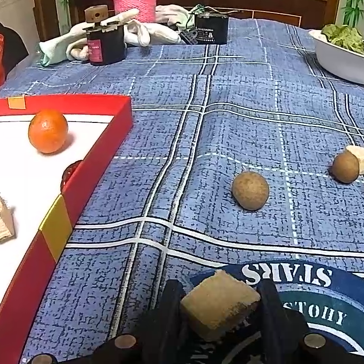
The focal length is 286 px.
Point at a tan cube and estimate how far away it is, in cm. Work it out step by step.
Location: (220, 305)
Edges: (191, 327), (244, 282)
Span in pixels = √((244 - 191)² + (327 - 282)²) = 70 px
True span ≈ 2.5 cm
Distance from the camera = focal length · true span / span in pixels = 286 · 2.5 / 70 = 10.2 cm
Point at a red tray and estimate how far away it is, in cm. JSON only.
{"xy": [85, 169], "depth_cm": 13.7}
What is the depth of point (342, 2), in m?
0.80
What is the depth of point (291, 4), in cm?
79.0
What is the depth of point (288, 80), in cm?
27.7
